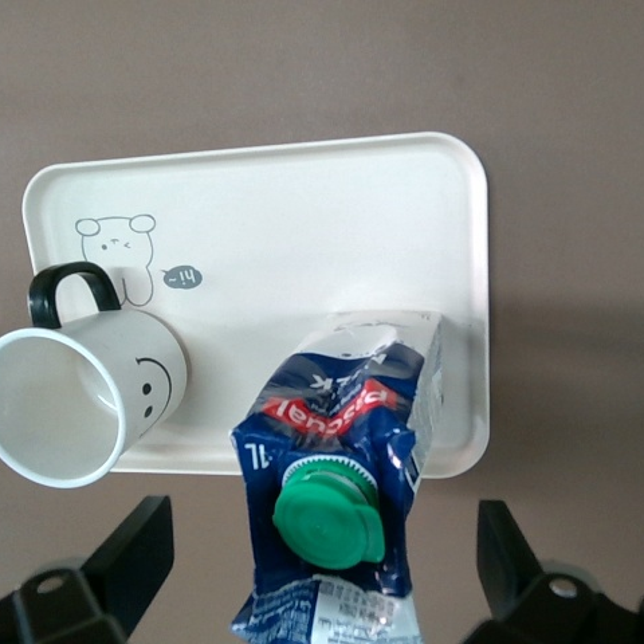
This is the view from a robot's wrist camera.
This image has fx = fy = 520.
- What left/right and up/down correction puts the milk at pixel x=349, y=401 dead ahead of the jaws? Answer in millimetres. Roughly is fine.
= right 6, up 30
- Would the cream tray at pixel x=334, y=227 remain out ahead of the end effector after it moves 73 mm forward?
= yes
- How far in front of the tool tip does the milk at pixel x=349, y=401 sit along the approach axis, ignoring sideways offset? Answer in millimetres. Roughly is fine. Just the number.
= 24
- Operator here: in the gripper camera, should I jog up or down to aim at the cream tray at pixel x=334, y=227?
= up
